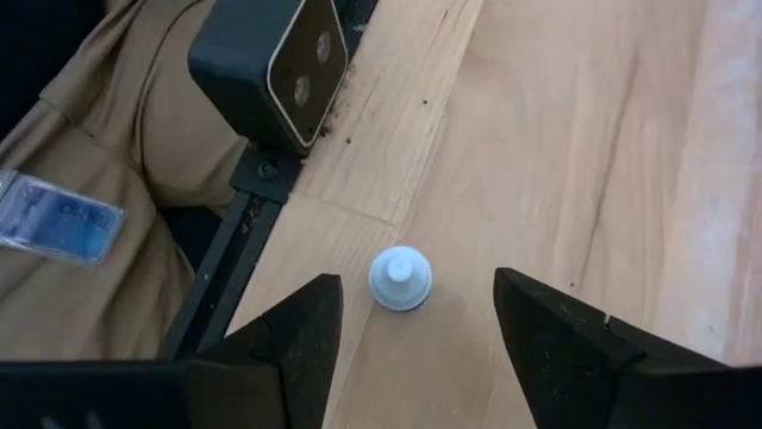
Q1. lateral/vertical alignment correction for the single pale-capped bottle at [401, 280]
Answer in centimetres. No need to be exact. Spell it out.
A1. Left by one centimetre, then up by one centimetre

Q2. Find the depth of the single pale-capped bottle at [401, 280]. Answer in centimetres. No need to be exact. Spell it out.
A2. Nine centimetres

